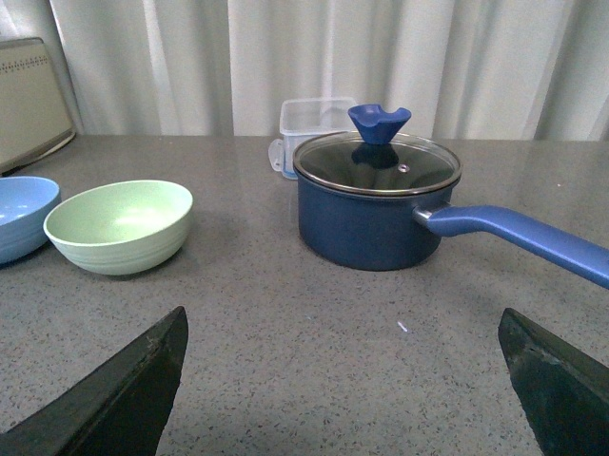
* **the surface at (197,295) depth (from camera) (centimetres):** 33.9
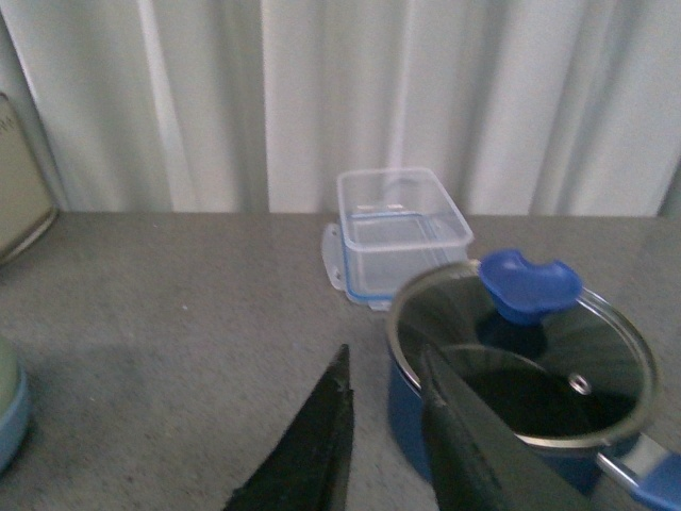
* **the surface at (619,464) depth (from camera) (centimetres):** 22.0
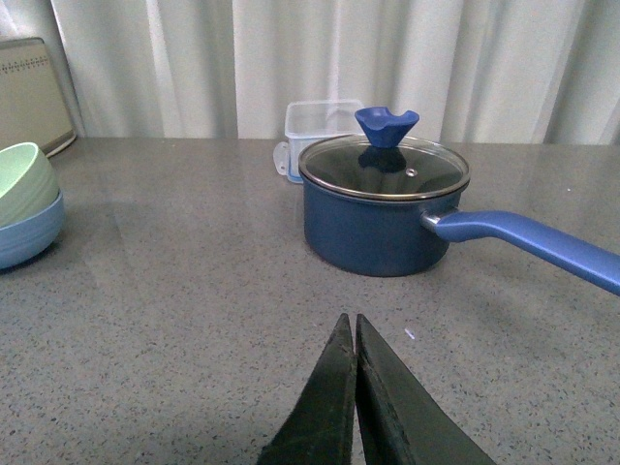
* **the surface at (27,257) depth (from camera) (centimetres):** 37.8
